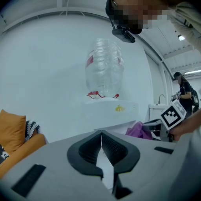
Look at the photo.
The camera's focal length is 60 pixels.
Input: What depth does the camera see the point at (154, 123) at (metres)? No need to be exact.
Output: Roughly 0.19 m.
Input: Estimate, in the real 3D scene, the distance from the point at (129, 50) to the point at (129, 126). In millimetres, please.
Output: Roughly 1245 mm.
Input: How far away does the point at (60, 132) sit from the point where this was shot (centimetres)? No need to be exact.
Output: Roughly 46 cm.
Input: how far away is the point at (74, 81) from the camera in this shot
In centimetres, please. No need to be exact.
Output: Roughly 54 cm.
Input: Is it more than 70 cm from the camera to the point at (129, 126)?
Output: No.
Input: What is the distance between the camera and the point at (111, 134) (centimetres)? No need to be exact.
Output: Roughly 9 cm.
